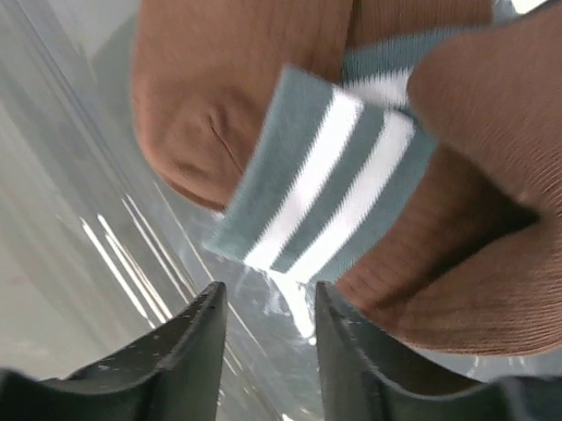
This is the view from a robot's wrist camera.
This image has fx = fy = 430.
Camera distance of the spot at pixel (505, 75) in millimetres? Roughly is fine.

102

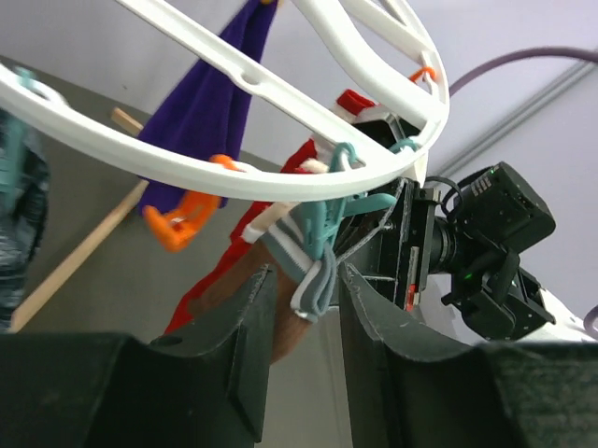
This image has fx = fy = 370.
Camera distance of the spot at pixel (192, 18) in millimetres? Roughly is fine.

645

